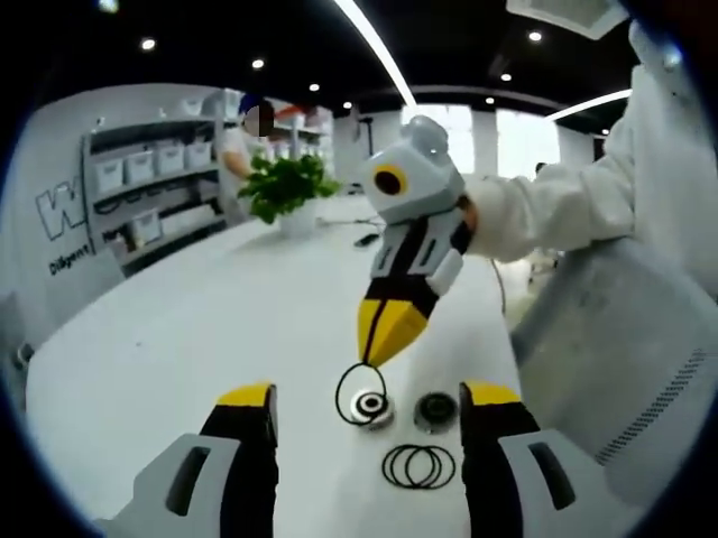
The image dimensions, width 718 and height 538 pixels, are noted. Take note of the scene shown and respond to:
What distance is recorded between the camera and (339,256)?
0.610 m

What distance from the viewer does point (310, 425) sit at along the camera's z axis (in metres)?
0.195

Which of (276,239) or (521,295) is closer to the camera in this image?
(276,239)

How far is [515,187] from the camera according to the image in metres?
0.205

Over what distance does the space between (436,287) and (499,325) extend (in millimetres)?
226

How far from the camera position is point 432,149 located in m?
0.165

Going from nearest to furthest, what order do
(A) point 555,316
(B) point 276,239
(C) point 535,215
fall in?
1. (C) point 535,215
2. (A) point 555,316
3. (B) point 276,239

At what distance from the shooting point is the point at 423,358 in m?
0.274

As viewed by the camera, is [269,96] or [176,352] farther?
[269,96]

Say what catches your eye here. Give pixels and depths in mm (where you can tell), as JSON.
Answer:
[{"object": "wheel", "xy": [376, 411], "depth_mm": 191}, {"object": "ring", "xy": [340, 396]}]

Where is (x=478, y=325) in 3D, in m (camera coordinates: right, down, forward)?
(0.167, 0.073, 0.318)

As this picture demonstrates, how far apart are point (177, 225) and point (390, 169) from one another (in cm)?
251.0

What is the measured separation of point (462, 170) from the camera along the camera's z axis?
444.7 cm

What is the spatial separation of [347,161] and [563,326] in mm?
5271

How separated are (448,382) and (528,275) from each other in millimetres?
2365

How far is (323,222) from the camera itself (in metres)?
0.980

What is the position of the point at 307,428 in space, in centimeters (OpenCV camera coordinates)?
(-5.4, 14.7, 19.1)

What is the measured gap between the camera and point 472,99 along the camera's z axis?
145.44 inches
